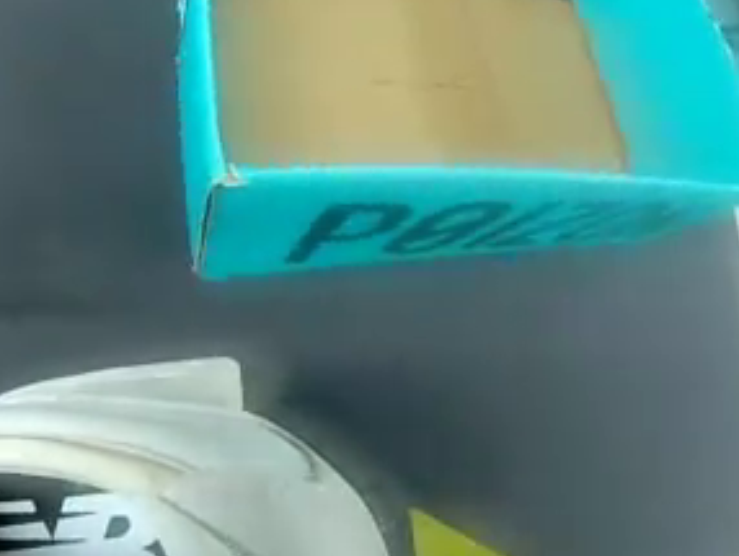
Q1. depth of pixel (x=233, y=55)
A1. 362 mm

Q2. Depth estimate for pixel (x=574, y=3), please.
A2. 505 mm

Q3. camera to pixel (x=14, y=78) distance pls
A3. 311 mm

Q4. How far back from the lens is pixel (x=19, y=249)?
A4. 295 mm

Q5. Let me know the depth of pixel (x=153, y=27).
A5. 355 mm

